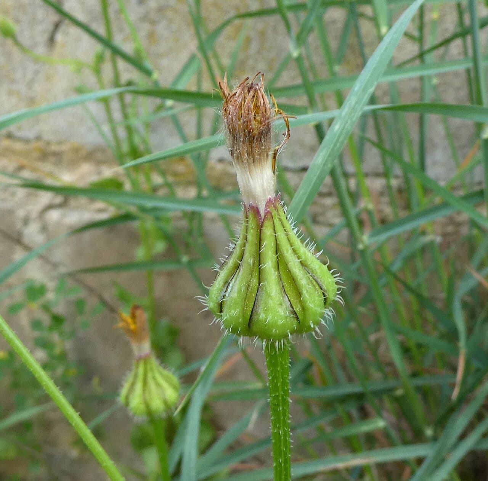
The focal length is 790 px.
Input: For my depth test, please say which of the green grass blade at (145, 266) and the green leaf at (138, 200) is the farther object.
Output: the green grass blade
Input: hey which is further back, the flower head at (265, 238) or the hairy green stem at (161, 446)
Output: the hairy green stem
